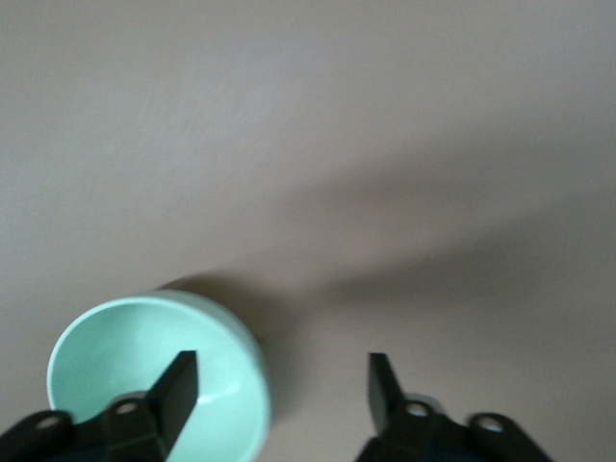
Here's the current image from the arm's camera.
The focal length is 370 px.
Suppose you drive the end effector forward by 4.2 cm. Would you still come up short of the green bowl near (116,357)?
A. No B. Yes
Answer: B
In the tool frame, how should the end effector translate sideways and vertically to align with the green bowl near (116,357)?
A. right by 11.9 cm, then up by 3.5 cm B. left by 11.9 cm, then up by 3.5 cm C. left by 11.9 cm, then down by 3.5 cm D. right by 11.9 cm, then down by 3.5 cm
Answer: C
